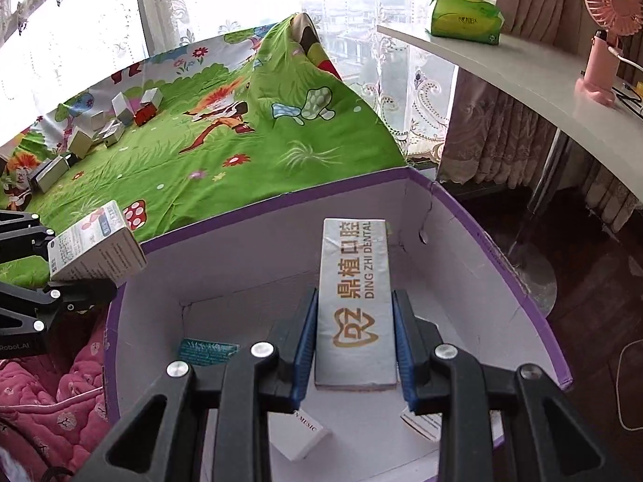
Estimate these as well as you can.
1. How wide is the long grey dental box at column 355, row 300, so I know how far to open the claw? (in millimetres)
Best guess: 28 mm.
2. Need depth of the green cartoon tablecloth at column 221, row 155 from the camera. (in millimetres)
I'd estimate 336 mm.
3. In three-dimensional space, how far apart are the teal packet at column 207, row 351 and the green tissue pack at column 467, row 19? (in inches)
approx 24.1 in
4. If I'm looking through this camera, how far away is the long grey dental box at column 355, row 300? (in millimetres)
110 mm, roughly.
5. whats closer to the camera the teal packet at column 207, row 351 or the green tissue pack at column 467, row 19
the teal packet
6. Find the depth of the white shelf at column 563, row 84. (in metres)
I'd estimate 0.277 m.
